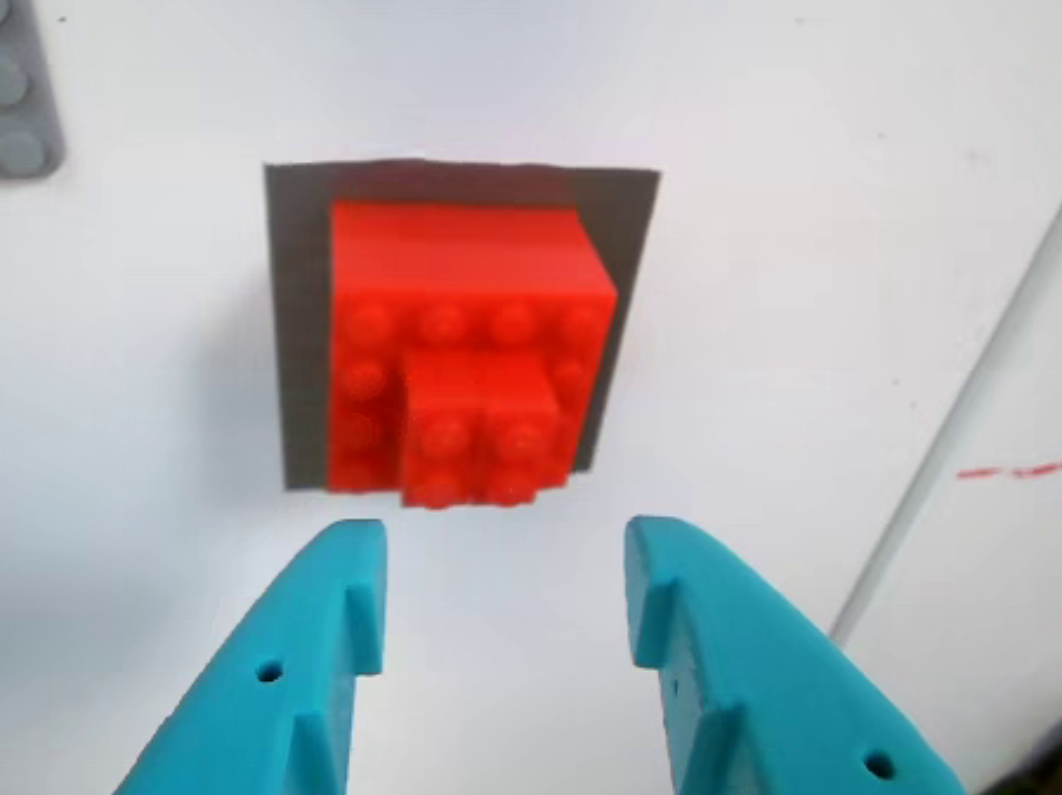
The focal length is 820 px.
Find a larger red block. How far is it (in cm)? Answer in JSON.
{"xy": [468, 310], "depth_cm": 8.9}
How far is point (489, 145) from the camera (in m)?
0.099
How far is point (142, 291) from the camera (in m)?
0.104
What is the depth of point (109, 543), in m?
0.129
